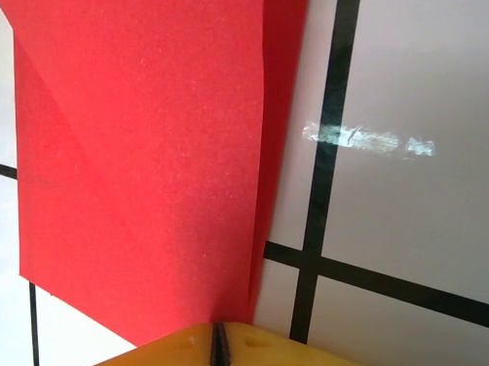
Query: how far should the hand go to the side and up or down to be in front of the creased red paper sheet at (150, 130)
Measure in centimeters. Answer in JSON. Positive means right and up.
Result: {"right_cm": -1.7, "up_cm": 4.7}
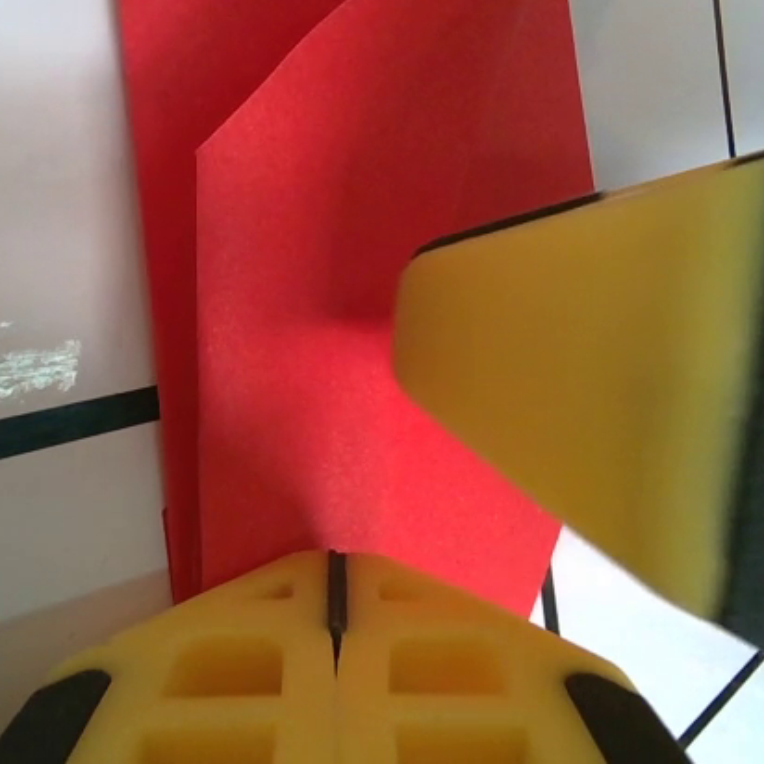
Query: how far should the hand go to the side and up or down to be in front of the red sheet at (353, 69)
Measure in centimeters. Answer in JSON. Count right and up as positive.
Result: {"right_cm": 0.2, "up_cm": 5.9}
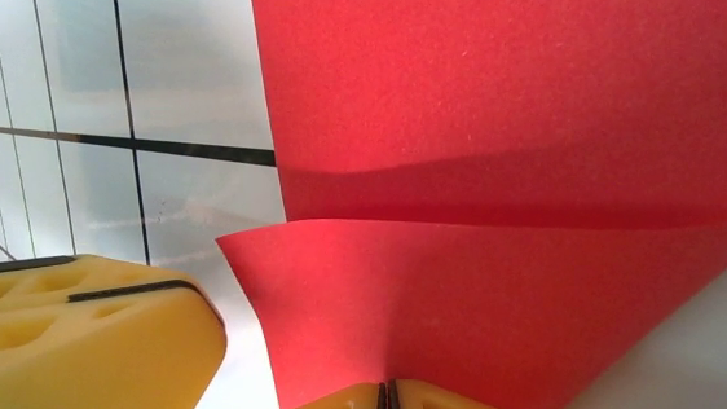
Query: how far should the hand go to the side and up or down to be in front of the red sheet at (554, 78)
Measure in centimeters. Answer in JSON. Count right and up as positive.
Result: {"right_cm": 2.2, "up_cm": 5.9}
